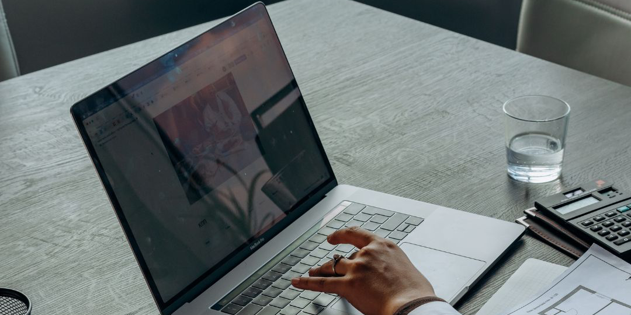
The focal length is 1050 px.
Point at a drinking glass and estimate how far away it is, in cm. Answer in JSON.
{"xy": [535, 137], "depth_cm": 128.1}
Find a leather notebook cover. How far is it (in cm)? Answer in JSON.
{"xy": [553, 233], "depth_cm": 117.0}
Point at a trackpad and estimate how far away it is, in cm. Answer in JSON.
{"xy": [443, 269], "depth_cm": 111.4}
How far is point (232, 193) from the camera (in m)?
1.170
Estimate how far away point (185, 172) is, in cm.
113.4
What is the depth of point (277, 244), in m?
1.186
